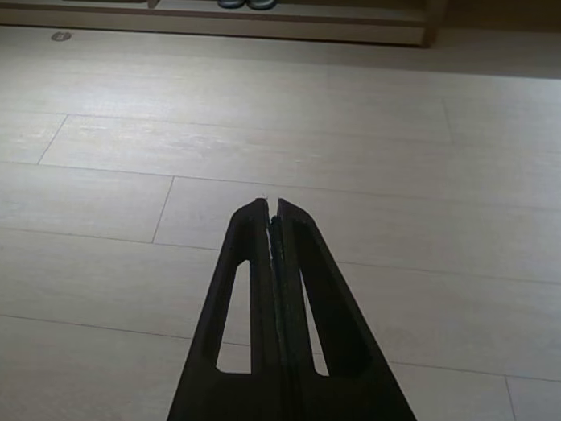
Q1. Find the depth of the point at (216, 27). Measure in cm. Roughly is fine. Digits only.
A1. 154

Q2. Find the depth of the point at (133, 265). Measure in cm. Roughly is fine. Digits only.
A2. 93

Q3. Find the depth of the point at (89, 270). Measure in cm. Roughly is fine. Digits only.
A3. 91

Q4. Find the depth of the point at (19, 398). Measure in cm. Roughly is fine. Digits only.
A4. 73

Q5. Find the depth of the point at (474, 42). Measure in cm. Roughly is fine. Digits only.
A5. 159

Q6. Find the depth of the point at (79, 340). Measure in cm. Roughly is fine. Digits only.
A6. 81

